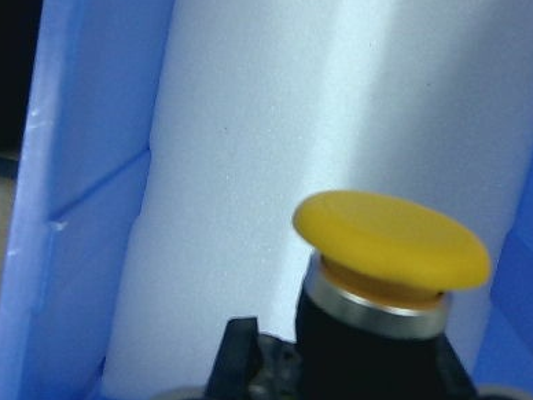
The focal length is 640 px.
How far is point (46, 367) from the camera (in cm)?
22.4
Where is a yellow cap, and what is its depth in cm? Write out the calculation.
Pixel: (383, 238)
Edge pixels: (294, 215), (486, 279)
Size in the image = √((486 − 294)² + (279 − 215)²) = 202 px
Physical size ≈ 4.6 cm
Depth = focal length × physical size / size in the image = 640 × 4.6 / 202 = 14.6 cm
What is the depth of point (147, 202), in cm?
30.6
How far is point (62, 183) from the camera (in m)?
0.201
